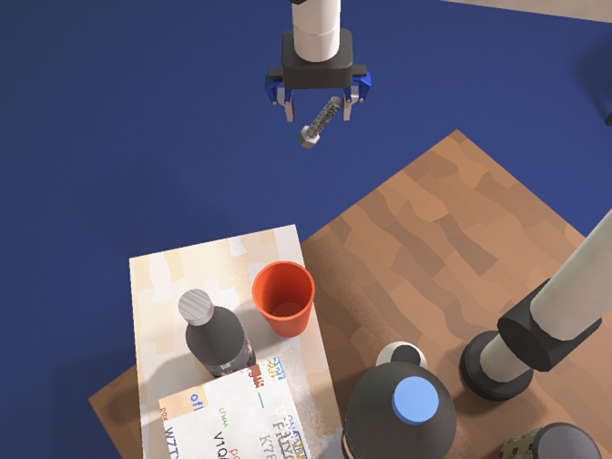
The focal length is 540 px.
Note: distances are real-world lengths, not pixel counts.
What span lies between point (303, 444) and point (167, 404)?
15.9 centimetres

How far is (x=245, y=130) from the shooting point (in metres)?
1.77

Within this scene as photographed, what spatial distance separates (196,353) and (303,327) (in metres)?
0.17

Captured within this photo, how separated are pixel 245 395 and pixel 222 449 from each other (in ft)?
0.20

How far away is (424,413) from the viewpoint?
36.6cm

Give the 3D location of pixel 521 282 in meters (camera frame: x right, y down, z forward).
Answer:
(0.292, 0.072, 0.734)

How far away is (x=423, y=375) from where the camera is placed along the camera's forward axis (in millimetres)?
432

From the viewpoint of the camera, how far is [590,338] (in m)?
0.70

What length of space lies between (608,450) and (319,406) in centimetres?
34.3

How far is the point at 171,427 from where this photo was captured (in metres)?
0.59

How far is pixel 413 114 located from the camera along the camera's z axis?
5.824 ft

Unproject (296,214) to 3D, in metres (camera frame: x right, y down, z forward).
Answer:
(-0.029, -0.045, 1.620)

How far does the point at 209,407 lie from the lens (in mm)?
598

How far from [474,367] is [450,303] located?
100mm

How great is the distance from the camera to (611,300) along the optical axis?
15.44 inches

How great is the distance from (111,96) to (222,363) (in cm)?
153.0

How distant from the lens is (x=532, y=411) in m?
0.66

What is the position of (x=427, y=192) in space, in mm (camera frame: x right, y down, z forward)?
(181, -55, 802)
